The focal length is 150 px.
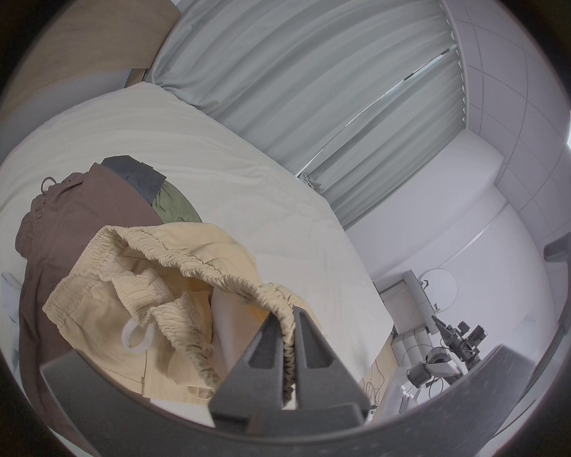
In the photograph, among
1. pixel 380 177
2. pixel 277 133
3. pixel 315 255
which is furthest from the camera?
pixel 380 177

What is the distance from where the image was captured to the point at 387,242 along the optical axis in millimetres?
2034

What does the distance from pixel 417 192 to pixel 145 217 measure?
2678mm

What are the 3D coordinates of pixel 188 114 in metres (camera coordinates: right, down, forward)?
(-0.519, -0.612, 0.621)

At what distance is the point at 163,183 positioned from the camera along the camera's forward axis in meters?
0.273

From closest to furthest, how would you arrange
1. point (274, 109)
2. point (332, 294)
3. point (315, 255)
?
point (332, 294), point (315, 255), point (274, 109)

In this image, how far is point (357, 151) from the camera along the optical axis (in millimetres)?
1324

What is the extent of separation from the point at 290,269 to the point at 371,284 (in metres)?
0.931

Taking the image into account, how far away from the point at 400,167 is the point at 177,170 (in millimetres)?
2228

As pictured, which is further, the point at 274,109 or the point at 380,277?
the point at 380,277

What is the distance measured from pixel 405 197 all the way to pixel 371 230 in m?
0.716

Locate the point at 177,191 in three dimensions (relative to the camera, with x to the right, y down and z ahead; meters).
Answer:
(-0.242, -0.084, 0.298)

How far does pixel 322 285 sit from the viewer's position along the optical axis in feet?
1.832

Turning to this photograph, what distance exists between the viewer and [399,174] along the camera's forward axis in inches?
66.27

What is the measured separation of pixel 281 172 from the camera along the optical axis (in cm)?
114.1

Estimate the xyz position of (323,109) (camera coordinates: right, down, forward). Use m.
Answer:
(0.293, -0.915, 0.984)

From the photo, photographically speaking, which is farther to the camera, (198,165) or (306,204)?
(306,204)

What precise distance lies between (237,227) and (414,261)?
2544mm

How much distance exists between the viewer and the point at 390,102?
3.159ft

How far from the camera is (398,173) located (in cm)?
166.2

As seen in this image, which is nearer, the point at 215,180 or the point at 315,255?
the point at 215,180

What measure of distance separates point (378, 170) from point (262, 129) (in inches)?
54.74

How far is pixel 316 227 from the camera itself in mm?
902
